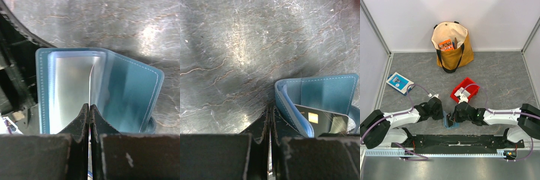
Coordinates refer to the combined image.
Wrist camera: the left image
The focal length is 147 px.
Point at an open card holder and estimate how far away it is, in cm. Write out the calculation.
Pixel: (133, 94)
Edges: (38, 91), (160, 89)
Size in the image = √((160 − 38)² + (91 − 89)²) = 122 px
True size ≈ 10.7 cm
Depth = focal length × true size / size in the image = 147 × 10.7 / 122 = 12.9 cm
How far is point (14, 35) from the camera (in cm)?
11.4
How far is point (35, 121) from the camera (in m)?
0.307
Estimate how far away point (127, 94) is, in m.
0.146
